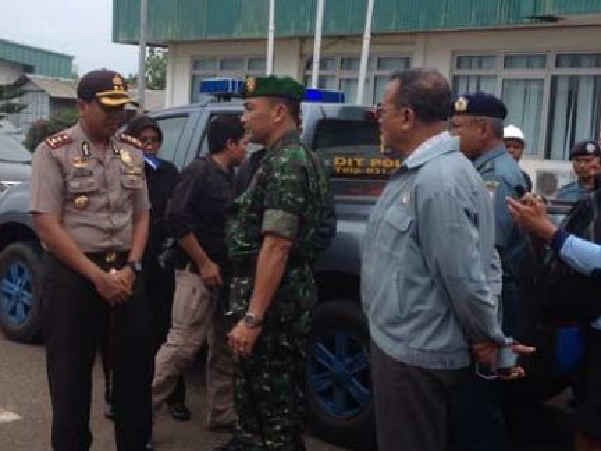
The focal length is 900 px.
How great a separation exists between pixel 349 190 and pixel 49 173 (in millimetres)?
1874

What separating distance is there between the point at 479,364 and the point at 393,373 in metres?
0.34

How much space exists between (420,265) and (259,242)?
1.04 metres

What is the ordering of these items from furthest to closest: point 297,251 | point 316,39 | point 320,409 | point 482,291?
point 316,39, point 320,409, point 297,251, point 482,291

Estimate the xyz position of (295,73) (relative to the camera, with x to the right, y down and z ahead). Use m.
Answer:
(-0.09, -2.94, 17.37)

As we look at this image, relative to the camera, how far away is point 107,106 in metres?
4.08

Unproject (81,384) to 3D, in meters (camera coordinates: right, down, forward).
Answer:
(-0.99, 0.72, 4.07)

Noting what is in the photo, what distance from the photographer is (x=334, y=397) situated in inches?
195

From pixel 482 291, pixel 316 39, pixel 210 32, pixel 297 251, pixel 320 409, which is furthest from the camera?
pixel 210 32

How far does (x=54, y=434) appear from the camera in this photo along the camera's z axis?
407 cm

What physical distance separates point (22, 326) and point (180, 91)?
45.3ft

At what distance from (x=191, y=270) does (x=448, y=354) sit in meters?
2.43

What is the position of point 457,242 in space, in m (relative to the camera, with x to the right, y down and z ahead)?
(0.49, 0.05, 2.83)

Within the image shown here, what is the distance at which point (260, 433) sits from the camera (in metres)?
3.76

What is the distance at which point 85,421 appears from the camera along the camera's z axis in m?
4.09

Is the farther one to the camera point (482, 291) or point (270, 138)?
point (270, 138)

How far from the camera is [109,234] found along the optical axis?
4131mm

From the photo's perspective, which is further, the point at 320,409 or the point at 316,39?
the point at 316,39

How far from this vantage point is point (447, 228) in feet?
9.29

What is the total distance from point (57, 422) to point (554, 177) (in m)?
10.0

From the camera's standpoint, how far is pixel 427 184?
2883mm

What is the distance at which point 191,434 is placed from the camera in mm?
5065

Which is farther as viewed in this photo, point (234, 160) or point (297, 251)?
point (234, 160)
